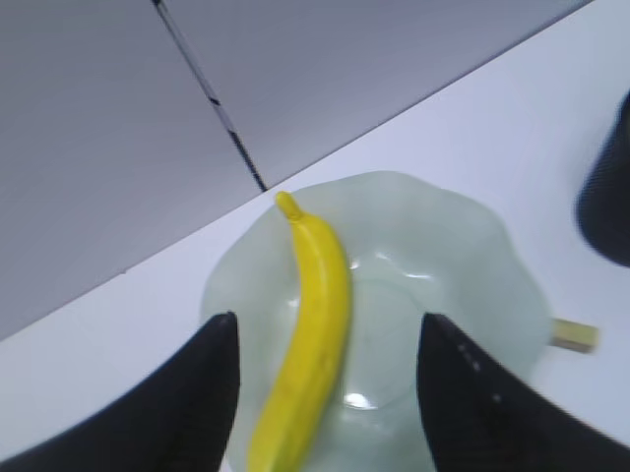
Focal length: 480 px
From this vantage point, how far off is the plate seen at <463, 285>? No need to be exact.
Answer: 33 centimetres.
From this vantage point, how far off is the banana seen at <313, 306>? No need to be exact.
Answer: 33 centimetres.
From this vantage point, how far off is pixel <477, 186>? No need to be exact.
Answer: 38 centimetres.
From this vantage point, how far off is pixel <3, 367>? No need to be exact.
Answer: 40 centimetres.
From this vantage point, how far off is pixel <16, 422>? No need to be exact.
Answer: 38 centimetres.
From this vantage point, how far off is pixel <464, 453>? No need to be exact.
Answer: 9 centimetres.
